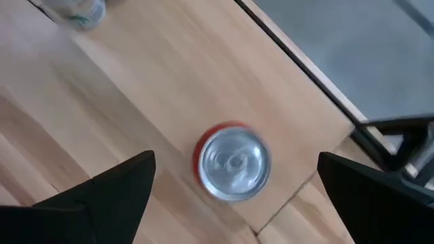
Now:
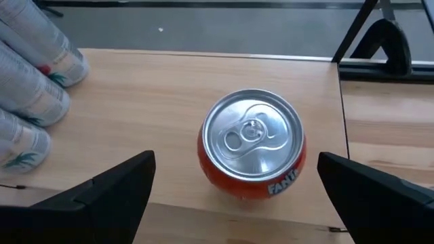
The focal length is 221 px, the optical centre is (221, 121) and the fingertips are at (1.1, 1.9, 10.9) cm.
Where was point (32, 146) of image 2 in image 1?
[90, 12]
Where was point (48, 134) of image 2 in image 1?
[105, 8]
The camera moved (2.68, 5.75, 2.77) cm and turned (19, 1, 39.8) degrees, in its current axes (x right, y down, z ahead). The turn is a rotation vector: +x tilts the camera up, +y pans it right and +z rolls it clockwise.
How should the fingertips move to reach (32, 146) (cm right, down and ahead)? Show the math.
In image 1: (90, 12)
Lens distortion: small
Corrected for the turn = (90, 12) rotated by (-19, -1, -39.8) degrees = (75, 191)
Disparity in y = 191 - 146 = 45 px
Pixels from centre = 191 - 121 = 70 px
Depth = (focal length * move down - pixels from centre * move ahead) / disparity = (221 * 5.75 - 70 * 2.77) / 45 = (1270.75 - 193.9) / 45 = 1076.85 / 45 = 23.9 cm
Right of the camera: about -20.8 cm
Down from the camera: about 2.7 cm
Offset = (right, down, depth) - fingertips = (-20.8, 2.7, 23.9) - (1.1, 1.9, 10.9) = (-21.9, 0.8, 13.0) cm
Between the fingers? no
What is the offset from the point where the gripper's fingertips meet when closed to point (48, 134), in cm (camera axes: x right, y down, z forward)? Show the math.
In image 1: (105, 8)
Lens distortion: small
Corrected for the turn = (105, 8) rotated by (-19, -1, -39.8) degrees = (85, 178)
Disparity in y = 178 - 134 = 44 px
Pixels from centre = 178 - 121 = 57 px
Depth = (focal length * move down - pixels from centre * move ahead) / disparity = (221 * 5.75 - 57 * 2.77) / 44 = (1270.75 - 157.89) / 44 = 1112.86 / 44 = 25.3 cm
Right of the camera: about -20.1 cm
Down from the camera: about 1.5 cm
Offset = (right, down, depth) - fingertips = (-20.1, 1.5, 25.3) - (1.1, 1.9, 10.9) = (-21.2, -0.4, 14.4) cm
Between the fingers? no
